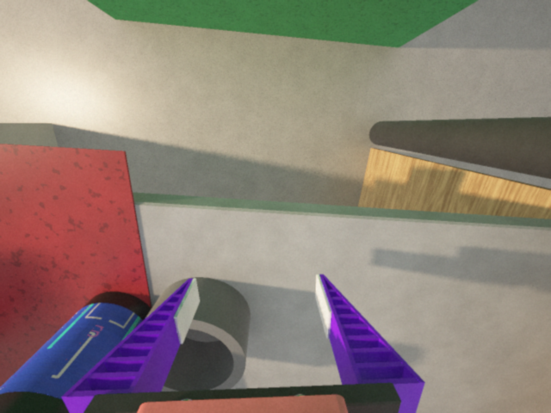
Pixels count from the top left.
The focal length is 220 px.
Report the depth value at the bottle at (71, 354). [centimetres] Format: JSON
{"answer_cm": 15.5}
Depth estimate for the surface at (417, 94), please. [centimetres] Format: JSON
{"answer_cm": 82.3}
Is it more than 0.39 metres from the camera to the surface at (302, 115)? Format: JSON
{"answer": true}
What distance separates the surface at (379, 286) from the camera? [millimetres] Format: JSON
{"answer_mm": 219}
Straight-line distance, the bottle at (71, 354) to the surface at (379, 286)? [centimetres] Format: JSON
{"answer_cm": 25.5}
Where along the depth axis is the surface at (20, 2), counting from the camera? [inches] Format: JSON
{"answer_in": 27.7}
